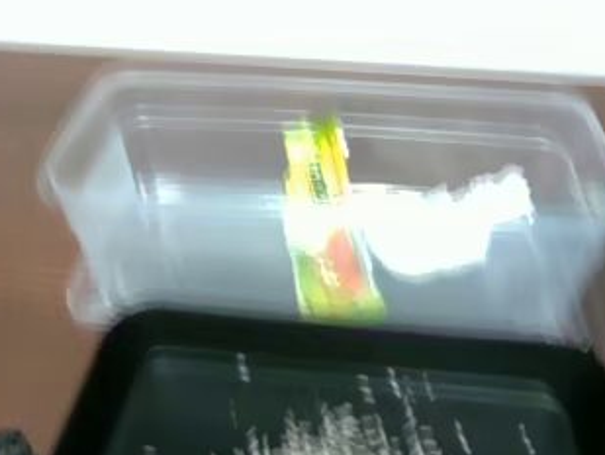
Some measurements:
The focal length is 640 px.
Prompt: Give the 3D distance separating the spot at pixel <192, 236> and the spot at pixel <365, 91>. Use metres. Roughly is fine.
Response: I'd say 0.16 m.

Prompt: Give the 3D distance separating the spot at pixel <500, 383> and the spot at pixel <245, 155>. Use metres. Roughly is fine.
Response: I'd say 0.23 m.

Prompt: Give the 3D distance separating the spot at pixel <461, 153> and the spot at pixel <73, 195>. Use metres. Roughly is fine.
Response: I'd say 0.25 m.

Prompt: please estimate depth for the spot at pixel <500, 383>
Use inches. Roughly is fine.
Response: I'd estimate 14 in.

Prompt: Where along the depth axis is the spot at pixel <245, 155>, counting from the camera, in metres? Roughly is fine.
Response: Somewhere near 0.46 m.

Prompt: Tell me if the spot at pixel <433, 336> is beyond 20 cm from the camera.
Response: yes

